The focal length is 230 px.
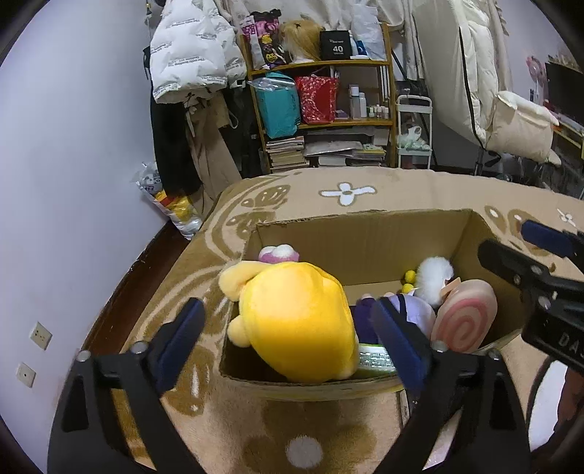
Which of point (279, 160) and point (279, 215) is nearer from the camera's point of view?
point (279, 215)

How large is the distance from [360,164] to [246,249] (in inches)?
44.29

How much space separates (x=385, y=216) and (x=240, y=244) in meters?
0.255

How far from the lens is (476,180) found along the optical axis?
445 millimetres

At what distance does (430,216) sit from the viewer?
0.195 meters

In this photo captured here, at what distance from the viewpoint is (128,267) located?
91.5 cm

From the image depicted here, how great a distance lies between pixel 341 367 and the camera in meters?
0.124

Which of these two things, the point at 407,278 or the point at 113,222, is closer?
the point at 407,278

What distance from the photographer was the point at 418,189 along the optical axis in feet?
1.402

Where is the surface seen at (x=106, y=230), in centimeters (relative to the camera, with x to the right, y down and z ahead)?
(-82.7, -3.4, 77.1)

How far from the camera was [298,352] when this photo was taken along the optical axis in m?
0.118

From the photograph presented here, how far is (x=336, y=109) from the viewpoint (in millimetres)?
1078

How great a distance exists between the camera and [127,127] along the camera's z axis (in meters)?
0.792

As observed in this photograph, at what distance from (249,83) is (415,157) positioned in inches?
38.47

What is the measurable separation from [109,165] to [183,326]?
1.085 metres

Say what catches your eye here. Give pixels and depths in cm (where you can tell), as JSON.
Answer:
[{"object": "yellow plush", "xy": [296, 321], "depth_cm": 12.1}, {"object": "pink swirl roll cushion", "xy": [464, 321], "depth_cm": 13.9}, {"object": "purple wall", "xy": [73, 182]}, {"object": "cardboard box", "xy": [365, 233], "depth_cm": 21.4}, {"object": "white fluffy toy", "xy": [434, 277], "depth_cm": 20.6}]

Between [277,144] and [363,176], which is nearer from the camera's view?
[363,176]

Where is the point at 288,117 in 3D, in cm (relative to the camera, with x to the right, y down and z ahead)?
(-0.1, -57.2, 95.8)
